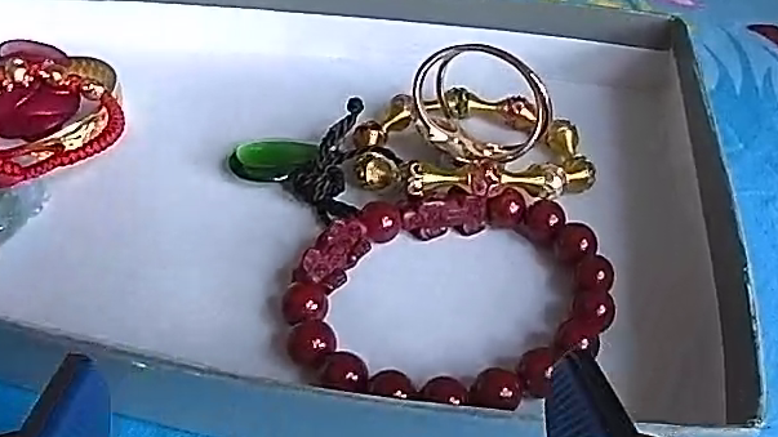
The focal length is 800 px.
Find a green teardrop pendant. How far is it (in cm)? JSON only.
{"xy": [262, 160], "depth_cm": 24.1}
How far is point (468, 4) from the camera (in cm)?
27.8
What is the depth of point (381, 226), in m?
0.21
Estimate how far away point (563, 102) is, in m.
0.27
